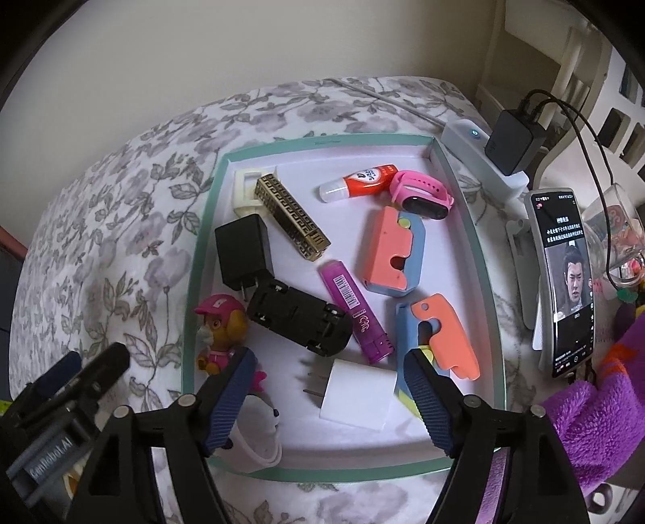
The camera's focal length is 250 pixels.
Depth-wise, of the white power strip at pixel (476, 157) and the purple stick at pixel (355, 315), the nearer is the purple stick.
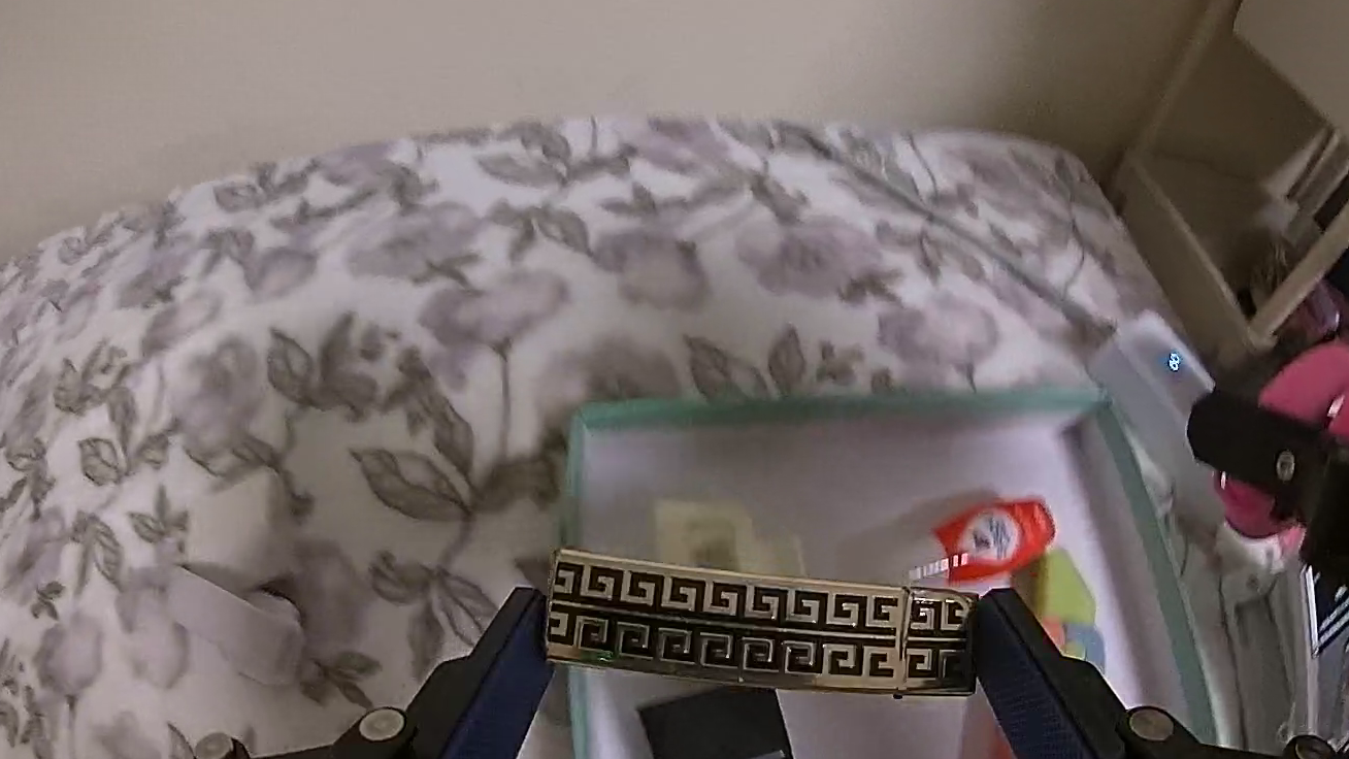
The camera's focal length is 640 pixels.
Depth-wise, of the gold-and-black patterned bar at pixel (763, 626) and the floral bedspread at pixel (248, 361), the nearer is the gold-and-black patterned bar.
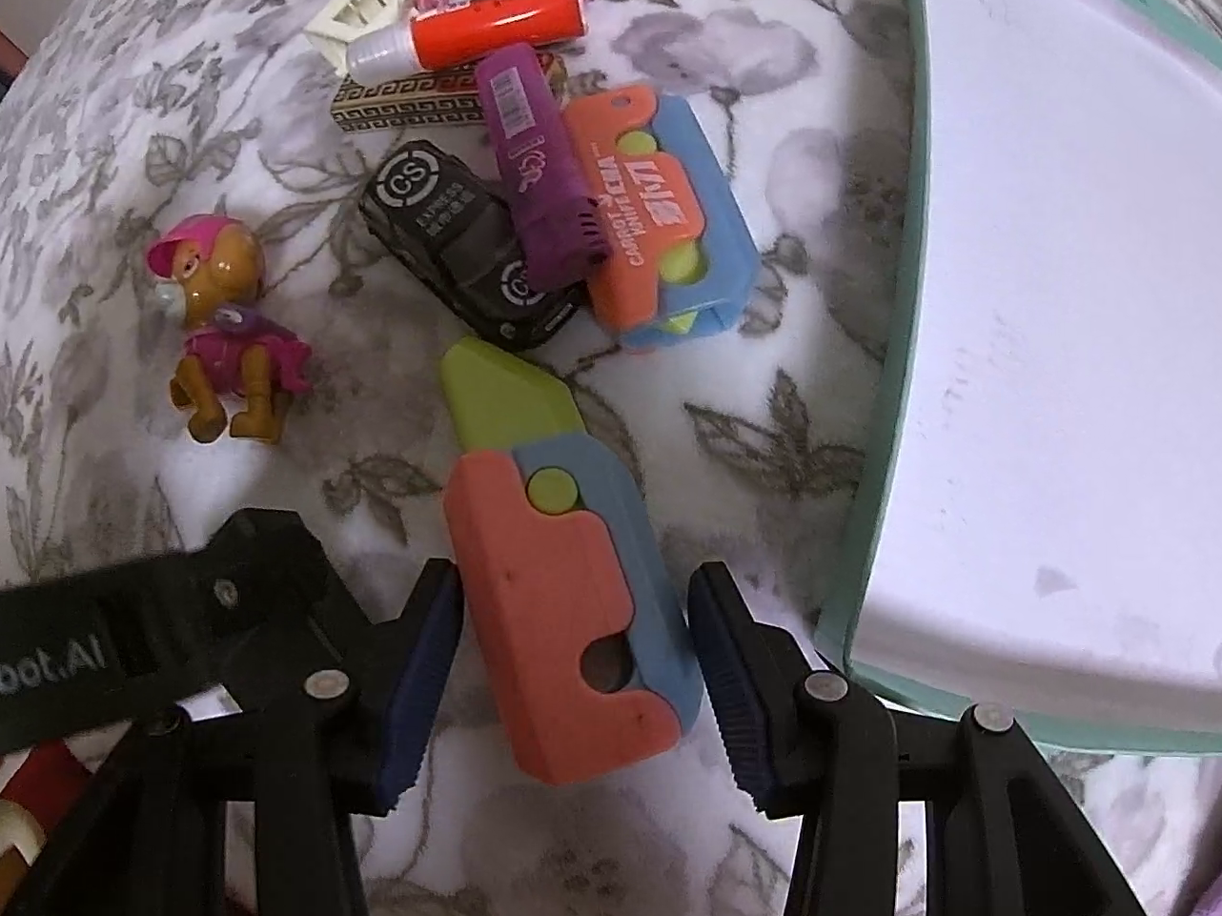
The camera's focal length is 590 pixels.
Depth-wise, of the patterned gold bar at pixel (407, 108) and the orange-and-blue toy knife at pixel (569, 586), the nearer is the orange-and-blue toy knife.
